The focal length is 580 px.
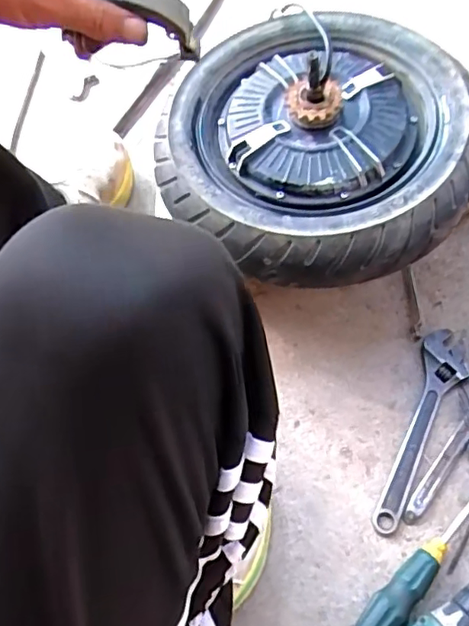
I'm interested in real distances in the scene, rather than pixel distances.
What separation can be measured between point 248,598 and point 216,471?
1.281ft

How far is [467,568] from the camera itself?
0.589 metres

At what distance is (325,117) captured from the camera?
2.020 ft

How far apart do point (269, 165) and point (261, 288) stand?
0.578 ft

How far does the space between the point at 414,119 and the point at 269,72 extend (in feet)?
0.612

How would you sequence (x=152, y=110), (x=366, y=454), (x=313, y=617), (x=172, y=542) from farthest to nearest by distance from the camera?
1. (x=152, y=110)
2. (x=366, y=454)
3. (x=313, y=617)
4. (x=172, y=542)

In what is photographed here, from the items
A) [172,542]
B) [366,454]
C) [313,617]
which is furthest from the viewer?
[366,454]

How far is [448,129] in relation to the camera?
23.69 inches

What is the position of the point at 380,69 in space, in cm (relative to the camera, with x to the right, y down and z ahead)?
(16.9, -28.2, 64.8)

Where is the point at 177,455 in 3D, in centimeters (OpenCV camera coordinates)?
(-2.5, 6.3, 26.1)

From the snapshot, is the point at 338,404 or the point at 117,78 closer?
the point at 338,404

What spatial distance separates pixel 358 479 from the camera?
2.091 ft

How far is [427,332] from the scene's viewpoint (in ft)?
2.280

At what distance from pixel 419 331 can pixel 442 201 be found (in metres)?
0.187

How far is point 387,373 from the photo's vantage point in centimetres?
68.6

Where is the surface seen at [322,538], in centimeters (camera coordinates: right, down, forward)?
(9.3, 23.8, 61.5)

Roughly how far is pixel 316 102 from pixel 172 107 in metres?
0.169

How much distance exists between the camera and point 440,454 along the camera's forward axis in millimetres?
639

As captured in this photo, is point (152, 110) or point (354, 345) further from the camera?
point (152, 110)

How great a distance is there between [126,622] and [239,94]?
0.576 metres

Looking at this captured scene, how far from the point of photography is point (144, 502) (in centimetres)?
26.9

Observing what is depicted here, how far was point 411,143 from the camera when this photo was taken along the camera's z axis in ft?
2.023

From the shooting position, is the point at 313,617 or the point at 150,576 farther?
the point at 313,617
